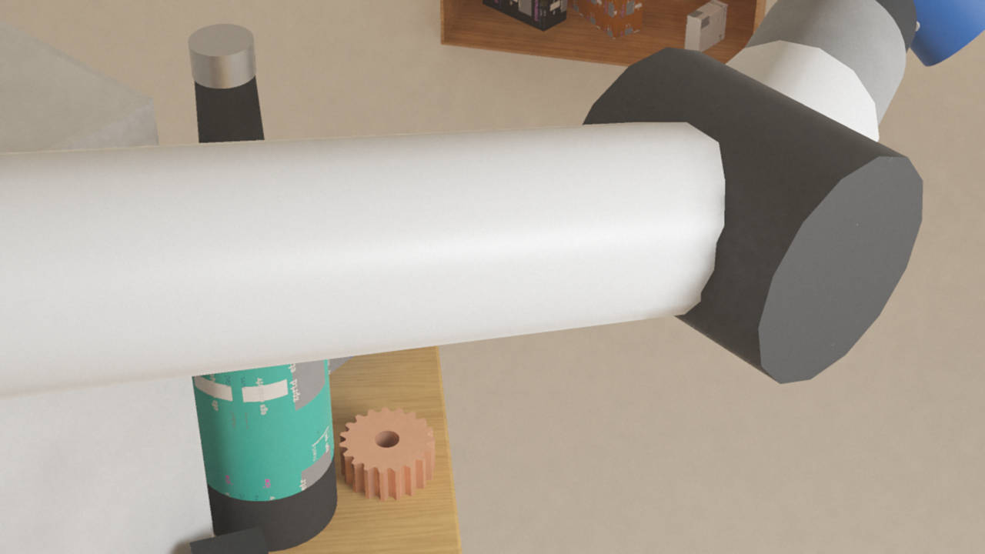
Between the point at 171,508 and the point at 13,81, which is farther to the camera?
the point at 171,508

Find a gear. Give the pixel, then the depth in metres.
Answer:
(387, 454), 0.954 metres

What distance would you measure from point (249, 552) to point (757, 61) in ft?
1.266

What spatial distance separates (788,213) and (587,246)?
72 millimetres

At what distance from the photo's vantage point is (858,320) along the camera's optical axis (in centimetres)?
63.4

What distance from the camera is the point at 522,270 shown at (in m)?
0.545

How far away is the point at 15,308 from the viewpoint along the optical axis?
0.457 metres

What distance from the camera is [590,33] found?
3.000 meters

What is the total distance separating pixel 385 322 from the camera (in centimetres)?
52.7

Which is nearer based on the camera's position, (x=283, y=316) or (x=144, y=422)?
(x=283, y=316)

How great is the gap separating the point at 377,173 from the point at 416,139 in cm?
2.9

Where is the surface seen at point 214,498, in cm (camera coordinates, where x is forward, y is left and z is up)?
(91.3, 15.2, -12.1)

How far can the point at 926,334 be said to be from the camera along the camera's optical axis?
2346 mm

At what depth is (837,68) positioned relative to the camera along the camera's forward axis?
0.657 metres

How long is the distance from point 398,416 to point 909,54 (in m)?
2.185

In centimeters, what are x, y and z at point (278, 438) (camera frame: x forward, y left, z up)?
(87.6, 11.2, -8.4)

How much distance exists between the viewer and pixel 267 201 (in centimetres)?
49.9

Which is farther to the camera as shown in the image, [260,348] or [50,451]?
[50,451]
